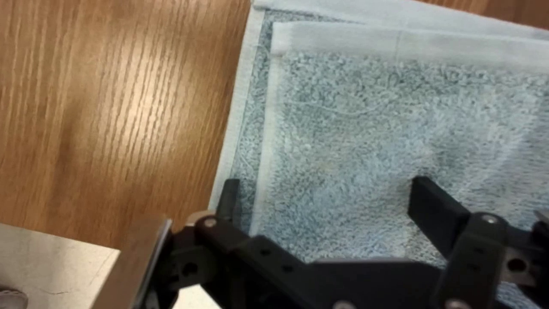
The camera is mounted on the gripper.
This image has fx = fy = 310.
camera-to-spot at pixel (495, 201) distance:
0.164 m.
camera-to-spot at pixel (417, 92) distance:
0.156 m.
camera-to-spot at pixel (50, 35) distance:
0.151 m.
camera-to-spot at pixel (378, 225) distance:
0.169 m.
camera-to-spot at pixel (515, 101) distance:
0.156 m.
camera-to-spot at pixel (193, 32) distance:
0.153 m.
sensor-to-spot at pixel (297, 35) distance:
0.152 m.
